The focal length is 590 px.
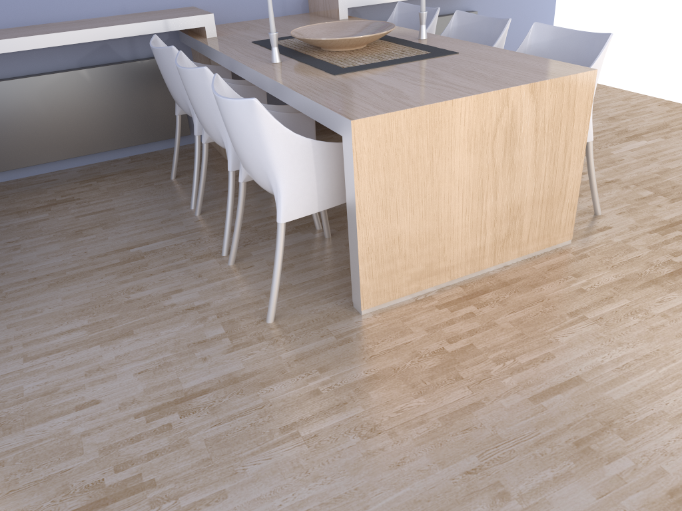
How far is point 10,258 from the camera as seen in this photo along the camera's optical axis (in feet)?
8.81

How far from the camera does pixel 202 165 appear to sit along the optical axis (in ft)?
9.34

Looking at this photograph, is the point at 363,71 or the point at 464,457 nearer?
the point at 464,457

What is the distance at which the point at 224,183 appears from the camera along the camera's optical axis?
10.9 ft

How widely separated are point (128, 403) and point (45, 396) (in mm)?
286

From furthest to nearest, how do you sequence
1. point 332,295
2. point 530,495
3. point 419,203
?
point 332,295, point 419,203, point 530,495

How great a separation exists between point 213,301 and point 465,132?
44.2 inches

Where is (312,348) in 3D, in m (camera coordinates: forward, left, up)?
(1.98, 0.10, -0.31)

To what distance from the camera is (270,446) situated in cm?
162

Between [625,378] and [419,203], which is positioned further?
[419,203]

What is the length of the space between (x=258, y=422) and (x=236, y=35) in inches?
93.3

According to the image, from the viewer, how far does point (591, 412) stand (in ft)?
5.44

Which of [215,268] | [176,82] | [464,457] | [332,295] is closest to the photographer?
[464,457]

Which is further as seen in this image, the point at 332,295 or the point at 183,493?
the point at 332,295

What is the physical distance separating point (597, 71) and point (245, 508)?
6.78 ft

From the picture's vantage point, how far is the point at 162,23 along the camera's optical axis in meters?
3.16

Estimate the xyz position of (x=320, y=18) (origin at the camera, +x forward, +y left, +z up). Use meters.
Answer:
(3.66, 0.13, 1.47)

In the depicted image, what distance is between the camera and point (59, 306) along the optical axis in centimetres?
231

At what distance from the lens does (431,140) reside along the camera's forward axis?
194 centimetres

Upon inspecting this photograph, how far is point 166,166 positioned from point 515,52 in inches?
84.5

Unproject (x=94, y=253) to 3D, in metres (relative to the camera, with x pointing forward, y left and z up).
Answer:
(2.68, 1.12, 0.01)

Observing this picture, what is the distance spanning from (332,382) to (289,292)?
1.81ft

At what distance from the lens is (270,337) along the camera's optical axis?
2.05 m
